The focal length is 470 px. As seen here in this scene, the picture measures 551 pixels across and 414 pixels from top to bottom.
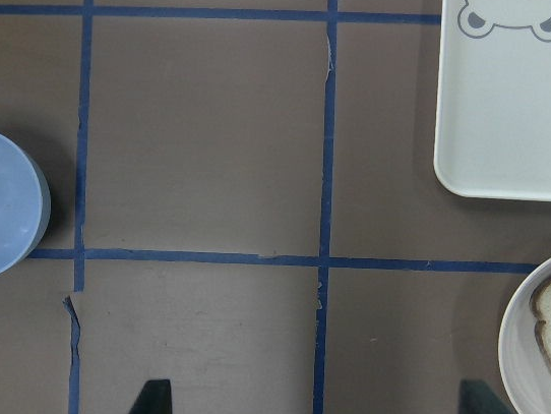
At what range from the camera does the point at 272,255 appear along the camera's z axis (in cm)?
46.0

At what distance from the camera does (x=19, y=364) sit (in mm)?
463

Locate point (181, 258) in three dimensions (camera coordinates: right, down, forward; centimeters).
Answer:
(-9.3, 5.1, 46.2)

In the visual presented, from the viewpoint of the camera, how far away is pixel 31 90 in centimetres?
46.9

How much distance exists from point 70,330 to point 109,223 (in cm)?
11.3

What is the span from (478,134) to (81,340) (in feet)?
1.436

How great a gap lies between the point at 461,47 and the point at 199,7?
258mm

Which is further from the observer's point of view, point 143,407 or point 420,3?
point 420,3

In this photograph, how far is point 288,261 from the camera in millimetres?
460

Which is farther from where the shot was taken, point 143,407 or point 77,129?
point 77,129

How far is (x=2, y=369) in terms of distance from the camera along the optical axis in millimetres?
463

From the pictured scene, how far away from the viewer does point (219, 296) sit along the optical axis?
0.460 metres

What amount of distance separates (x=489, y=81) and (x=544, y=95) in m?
0.055

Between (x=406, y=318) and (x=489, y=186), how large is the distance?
152 mm

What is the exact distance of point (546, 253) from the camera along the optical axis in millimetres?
456

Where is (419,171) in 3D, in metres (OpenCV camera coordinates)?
(0.140, -0.035, 0.459)

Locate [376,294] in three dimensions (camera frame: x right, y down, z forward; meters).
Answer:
(0.099, 0.086, 0.457)

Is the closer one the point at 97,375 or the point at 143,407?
the point at 143,407

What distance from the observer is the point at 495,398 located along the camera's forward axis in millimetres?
129

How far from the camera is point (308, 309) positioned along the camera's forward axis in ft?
1.504

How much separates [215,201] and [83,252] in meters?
0.139
